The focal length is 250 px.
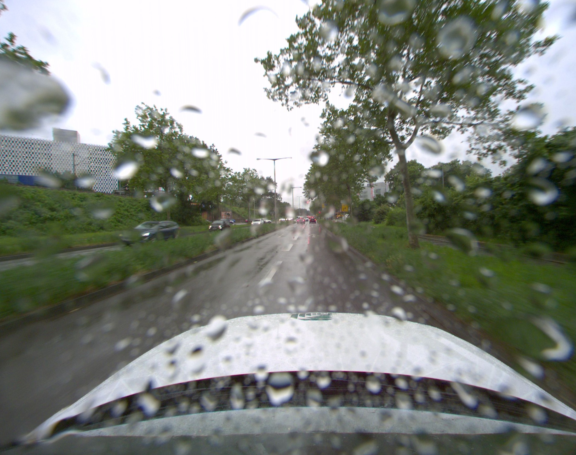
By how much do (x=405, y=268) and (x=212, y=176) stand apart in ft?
120

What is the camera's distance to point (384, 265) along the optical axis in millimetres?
6838

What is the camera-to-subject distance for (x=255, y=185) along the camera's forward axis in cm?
5484

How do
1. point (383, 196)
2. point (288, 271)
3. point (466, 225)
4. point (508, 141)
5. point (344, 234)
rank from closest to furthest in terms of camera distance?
point (288, 271) < point (508, 141) < point (344, 234) < point (466, 225) < point (383, 196)

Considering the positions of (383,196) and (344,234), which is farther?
(383,196)

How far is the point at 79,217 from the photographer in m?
31.9

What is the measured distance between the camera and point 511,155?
9448 mm

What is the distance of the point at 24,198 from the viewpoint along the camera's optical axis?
28.3 meters

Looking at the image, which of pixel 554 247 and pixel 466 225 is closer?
pixel 554 247

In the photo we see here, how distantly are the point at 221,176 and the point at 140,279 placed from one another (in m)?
33.8

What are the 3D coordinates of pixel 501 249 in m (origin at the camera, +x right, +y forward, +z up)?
(6.50, 7.24, -0.67)

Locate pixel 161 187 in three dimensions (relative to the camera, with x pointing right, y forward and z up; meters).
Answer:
(-12.04, 25.27, 3.87)

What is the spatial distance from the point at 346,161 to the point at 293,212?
58.3 meters

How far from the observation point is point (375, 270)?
280 inches

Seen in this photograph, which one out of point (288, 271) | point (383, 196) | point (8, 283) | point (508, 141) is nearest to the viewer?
point (8, 283)

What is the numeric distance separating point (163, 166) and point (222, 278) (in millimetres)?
21092

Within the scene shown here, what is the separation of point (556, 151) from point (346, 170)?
14.2 meters

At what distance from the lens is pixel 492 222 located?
46.3 feet

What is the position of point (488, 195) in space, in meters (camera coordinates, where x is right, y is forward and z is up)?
(10.31, 12.20, 1.64)

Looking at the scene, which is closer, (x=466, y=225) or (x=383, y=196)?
(x=466, y=225)

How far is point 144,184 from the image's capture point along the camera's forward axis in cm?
2289

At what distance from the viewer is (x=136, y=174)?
76.8 ft

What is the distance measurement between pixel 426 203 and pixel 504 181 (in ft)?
23.9
